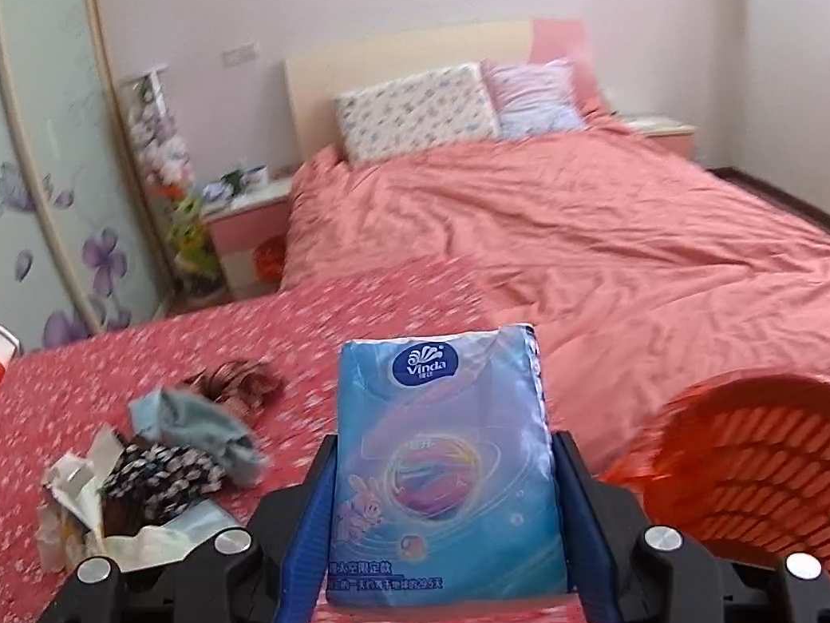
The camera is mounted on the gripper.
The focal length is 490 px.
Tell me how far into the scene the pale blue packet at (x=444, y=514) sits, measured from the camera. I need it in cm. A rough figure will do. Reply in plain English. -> The distance from the camera to the pale blue packet at (x=444, y=514) is 9 cm.
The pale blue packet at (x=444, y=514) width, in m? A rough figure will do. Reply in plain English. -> The physical width of the pale blue packet at (x=444, y=514) comes out to 0.05 m.
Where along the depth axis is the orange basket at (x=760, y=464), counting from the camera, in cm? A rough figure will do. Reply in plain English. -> In this image, the depth of the orange basket at (x=760, y=464) is roughly 38 cm.
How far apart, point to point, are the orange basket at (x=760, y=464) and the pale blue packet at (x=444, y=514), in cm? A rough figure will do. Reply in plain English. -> Measured point to point, the orange basket at (x=760, y=464) and the pale blue packet at (x=444, y=514) are 41 cm apart.
